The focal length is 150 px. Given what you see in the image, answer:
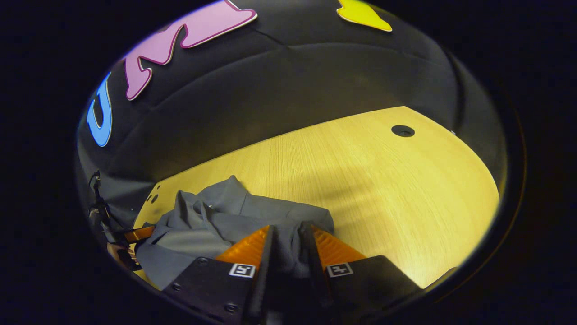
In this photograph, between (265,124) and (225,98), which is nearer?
(225,98)

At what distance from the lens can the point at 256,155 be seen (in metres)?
0.322

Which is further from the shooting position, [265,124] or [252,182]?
[265,124]

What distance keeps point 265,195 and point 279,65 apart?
26.6 cm

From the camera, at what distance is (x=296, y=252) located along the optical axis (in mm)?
111

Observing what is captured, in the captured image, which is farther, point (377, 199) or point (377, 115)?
point (377, 115)

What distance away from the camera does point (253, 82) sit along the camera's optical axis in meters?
0.229

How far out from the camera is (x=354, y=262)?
0.202 feet

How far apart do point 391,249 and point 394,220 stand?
39 mm

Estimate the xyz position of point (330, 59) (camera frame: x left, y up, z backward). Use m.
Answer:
(-0.080, 0.237, -0.200)

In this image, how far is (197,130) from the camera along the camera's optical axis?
11.59 inches

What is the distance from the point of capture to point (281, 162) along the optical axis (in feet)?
0.889

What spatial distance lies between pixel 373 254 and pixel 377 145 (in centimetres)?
19.8

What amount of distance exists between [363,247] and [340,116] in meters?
0.322

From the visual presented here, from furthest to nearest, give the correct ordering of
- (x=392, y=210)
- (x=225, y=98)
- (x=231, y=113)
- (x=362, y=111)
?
(x=362, y=111)
(x=231, y=113)
(x=225, y=98)
(x=392, y=210)

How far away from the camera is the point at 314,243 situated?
3.92 inches

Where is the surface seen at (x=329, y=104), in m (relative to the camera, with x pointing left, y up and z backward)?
(-0.092, 0.160, -0.295)

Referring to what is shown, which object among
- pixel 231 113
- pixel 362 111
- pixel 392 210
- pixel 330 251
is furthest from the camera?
pixel 362 111

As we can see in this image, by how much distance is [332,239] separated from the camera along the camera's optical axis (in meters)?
0.104

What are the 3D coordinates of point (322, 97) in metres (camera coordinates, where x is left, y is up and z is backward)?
(-0.071, 0.170, -0.278)

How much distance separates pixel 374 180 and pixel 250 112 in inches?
10.97

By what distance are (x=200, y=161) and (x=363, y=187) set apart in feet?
1.437

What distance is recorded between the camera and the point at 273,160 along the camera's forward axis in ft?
0.928
